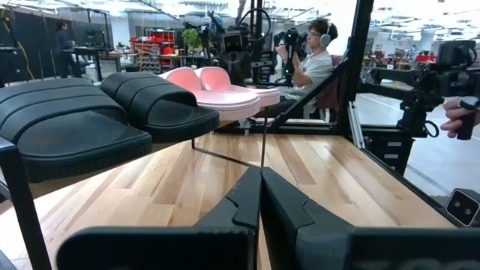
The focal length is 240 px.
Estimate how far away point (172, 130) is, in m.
0.247
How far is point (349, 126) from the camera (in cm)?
77.7
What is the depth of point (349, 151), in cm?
67.3
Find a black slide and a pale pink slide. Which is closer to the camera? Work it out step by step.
Black slide: pixel (166, 113), depth ≈ 26.7 cm
Pale pink slide: pixel (214, 77), depth ≈ 47.3 cm
Depths: 26.7 < 47.3
Answer: black slide
